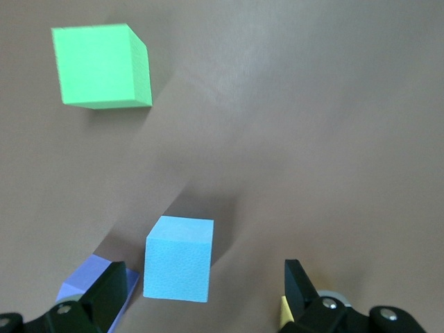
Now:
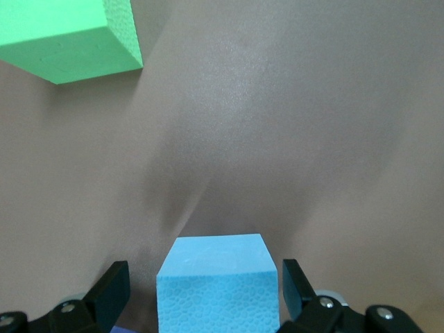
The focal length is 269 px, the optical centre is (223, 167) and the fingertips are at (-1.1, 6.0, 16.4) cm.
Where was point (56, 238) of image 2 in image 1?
[85, 205]
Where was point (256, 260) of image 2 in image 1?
[203, 236]
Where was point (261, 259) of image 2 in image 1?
[206, 236]
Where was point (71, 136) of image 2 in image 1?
[101, 143]
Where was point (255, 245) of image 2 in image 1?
[206, 228]
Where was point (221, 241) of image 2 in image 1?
[188, 222]
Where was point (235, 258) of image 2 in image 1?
[192, 233]
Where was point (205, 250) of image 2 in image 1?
[176, 226]
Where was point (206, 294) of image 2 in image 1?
[172, 250]
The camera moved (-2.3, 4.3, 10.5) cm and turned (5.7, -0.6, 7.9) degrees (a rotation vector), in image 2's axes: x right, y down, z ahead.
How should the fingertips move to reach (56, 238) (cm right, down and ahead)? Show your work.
Match in image 1: (85, 205)
Lens distortion: small
Without the rotation = (85, 205) rotated by (-5.7, 0.6, -7.9) degrees = (94, 251)
Parallax in x = 94 − 56 = 38 px
Pixels from centre = 94 − 223 = -129 px
Depth = (focal length × move right − pixels from centre × move ahead) / parallax = (269 × (-2.3) − (-129) × 10.5) / 38 = (-618.7 − (-1354.5)) / 38 = 735.8 / 38 = 19.4 cm
Right of the camera ≈ -12.2 cm
Down from the camera ≈ 5.2 cm
Offset = (right, down, depth) − fingertips = (-12.2, 5.2, 19.4) − (-1.1, 6.0, 16.4) = (-11.1, -0.8, 3.0) cm
Between the fingers? no
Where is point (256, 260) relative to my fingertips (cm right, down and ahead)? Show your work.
Match in image 1: (203, 236)
Lens distortion: small
Without the rotation = (203, 236) rotated by (-5.7, 0.6, -7.9) degrees = (217, 267)
Parallax in x = 217 − 256 = -39 px
Pixels from centre = 217 − 223 = -6 px
Depth = (focal length × move right − pixels from centre × move ahead) / parallax = (269 × (-2.3) − (-6) × 10.5) / (-39) = (-618.7 − (-63)) / (-39) = -555.7 / (-39) = 14.2 cm
Right of the camera = (x − centre x) × depth / focal length = (256 − 223) × 14.2 / 269 = 1.7 cm
Down from the camera = (y − centre y) × depth / focal length = (260 − 167) × 14.2 / 269 = 4.9 cm
Offset = (right, down, depth) − fingertips = (1.7, 4.9, 14.2) − (-1.1, 6.0, 16.4) = (2.8, -1.1, -2.2) cm
Between the fingers? maybe
